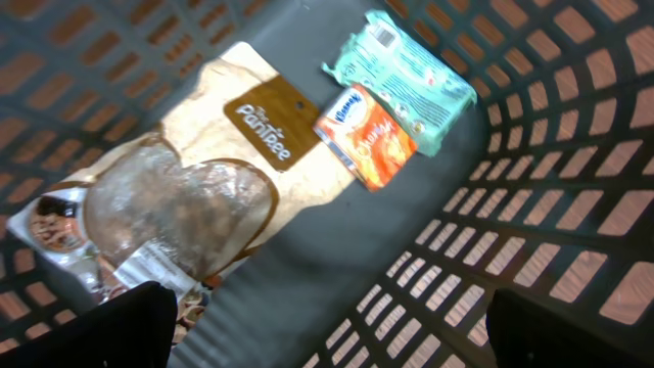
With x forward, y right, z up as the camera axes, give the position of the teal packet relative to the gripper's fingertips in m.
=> (0.184, 0.049, 0.137)
